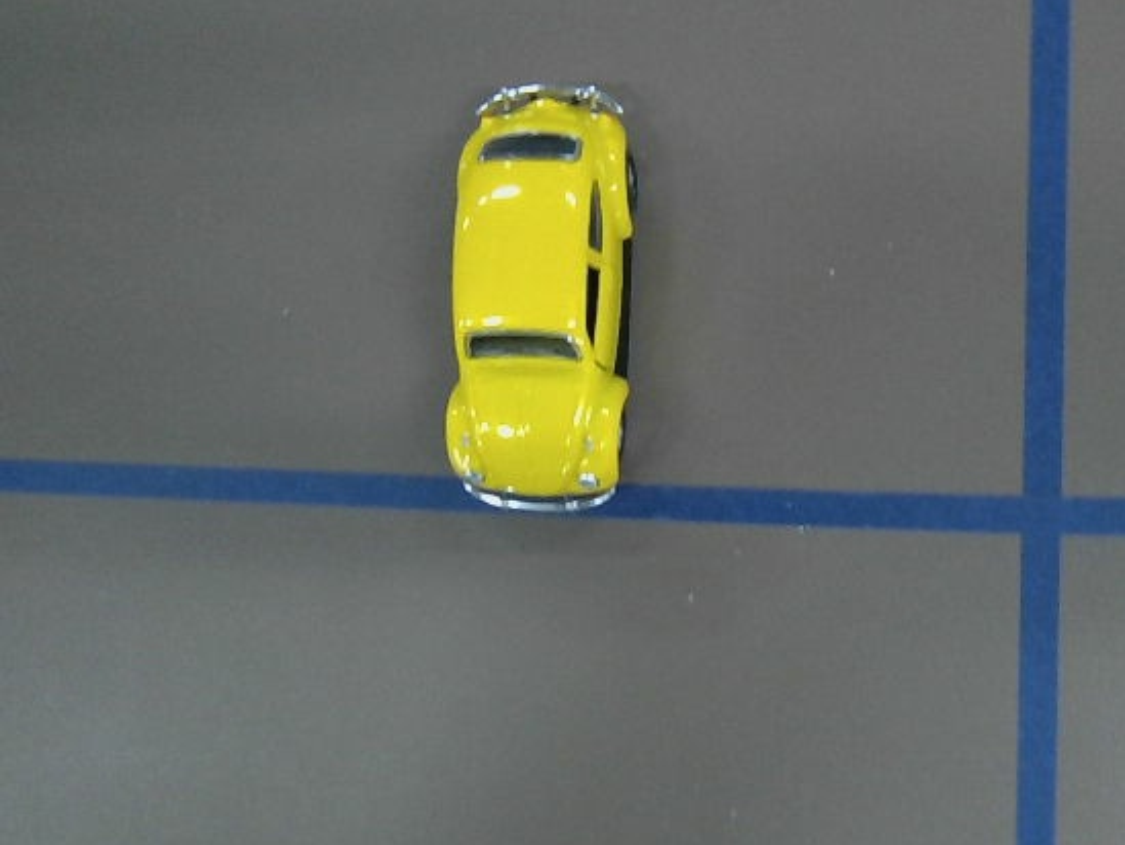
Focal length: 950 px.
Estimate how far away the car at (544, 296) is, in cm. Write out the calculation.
Actual span ≈ 4.6 cm
Opposite edges: (450, 293), (628, 300)
Span in pixels = √((628 - 450)² + (300 - 293)²) = 178 px
Distance = focal length · actual span / span in pixels = 950 · 4.6 / 178 = 24.6 cm
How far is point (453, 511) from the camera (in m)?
0.271
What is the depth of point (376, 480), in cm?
27.5
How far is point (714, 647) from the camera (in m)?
0.261
